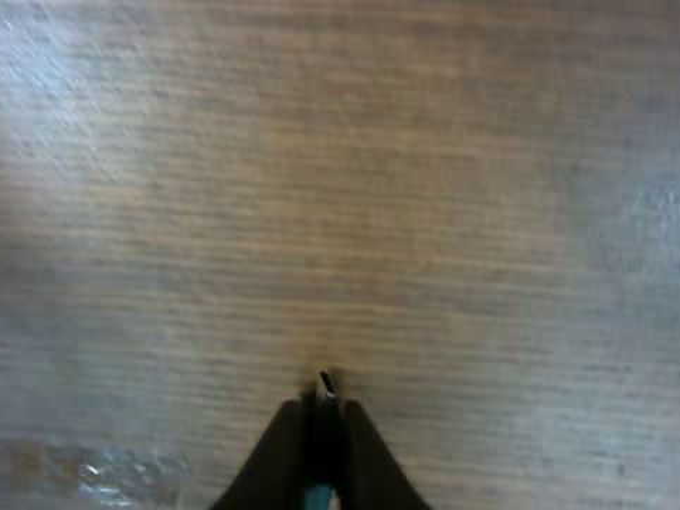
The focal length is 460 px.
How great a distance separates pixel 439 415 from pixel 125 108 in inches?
3.46

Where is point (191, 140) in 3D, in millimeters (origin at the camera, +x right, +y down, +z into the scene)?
(-27, -21, 82)

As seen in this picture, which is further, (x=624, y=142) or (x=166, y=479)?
(x=166, y=479)

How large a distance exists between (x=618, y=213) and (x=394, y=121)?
0.045 m

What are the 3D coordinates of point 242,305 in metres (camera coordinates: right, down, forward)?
(-0.020, 0.010, 0.092)

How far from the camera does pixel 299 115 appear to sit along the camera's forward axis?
81 mm

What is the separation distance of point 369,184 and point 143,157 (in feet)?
0.137

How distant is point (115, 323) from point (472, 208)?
0.075 m

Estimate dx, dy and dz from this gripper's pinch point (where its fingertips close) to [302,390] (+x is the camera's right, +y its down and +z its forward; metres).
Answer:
(-0.004, -0.006, 0.003)

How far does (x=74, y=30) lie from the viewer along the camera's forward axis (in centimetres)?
7.6

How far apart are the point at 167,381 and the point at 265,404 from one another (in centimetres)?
2.2

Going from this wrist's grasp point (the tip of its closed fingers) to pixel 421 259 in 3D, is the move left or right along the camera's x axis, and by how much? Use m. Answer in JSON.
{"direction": "right", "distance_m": 0.019}

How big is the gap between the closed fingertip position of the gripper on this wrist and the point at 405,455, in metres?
0.023

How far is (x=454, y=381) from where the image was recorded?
0.098 metres

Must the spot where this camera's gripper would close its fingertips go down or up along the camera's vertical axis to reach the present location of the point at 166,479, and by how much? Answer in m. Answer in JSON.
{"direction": "down", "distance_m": 0.018}

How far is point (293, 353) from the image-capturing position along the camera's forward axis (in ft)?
0.313

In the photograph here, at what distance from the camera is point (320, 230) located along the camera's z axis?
8.7 centimetres

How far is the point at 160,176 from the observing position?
84 millimetres

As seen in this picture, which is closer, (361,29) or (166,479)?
(361,29)

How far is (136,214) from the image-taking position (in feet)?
0.283

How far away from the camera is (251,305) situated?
0.092 meters

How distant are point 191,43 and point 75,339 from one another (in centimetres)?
6.4

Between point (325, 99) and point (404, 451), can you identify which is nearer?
point (325, 99)

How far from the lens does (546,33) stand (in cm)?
7.7

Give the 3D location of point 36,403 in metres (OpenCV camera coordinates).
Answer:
(-0.068, 0.033, 0.099)
